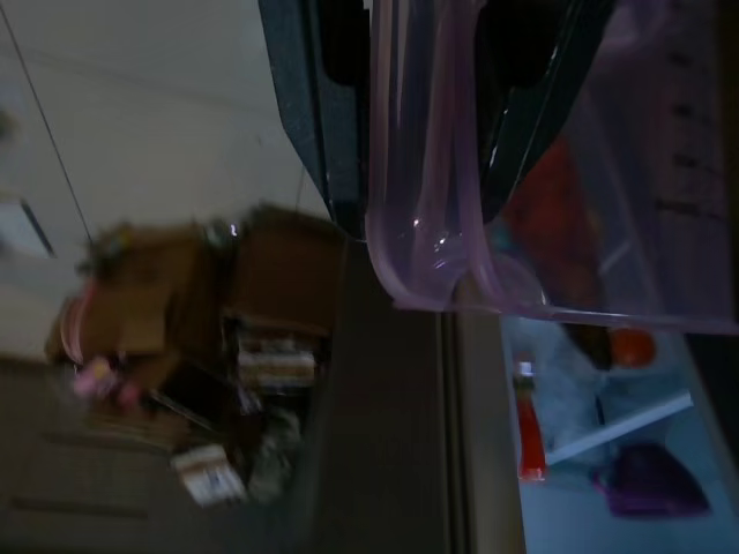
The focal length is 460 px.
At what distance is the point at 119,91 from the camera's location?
2.684 feet

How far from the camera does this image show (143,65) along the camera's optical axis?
0.783 meters

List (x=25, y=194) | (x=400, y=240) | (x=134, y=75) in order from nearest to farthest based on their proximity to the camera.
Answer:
(x=400, y=240) < (x=134, y=75) < (x=25, y=194)

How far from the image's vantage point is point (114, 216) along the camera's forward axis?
1044 mm

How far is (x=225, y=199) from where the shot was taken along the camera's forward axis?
98.8cm

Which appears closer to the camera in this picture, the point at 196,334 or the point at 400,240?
the point at 400,240

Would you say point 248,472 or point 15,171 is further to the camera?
point 248,472

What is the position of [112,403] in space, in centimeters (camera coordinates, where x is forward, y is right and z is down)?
(102.0, -58.5, 26.8)

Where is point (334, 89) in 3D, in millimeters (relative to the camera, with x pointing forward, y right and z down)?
(69, -6, -29)

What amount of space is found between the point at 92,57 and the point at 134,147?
6.58 inches

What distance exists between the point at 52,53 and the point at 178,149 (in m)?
0.244

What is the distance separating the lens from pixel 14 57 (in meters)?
0.786

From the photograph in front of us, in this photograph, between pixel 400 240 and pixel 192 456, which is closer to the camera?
pixel 400 240

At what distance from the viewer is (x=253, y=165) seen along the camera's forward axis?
912mm

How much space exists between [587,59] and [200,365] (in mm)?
983

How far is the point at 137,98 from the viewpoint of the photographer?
2.703 ft

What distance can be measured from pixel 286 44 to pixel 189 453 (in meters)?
1.280

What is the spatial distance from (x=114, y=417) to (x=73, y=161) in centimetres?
55.4

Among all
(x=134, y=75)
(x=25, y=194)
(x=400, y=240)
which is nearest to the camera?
(x=400, y=240)

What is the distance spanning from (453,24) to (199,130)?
889 millimetres

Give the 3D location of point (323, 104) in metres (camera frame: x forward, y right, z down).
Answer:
(0.069, -0.007, -0.027)

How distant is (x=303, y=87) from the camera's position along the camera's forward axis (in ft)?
0.215

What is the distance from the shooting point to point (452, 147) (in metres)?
0.084
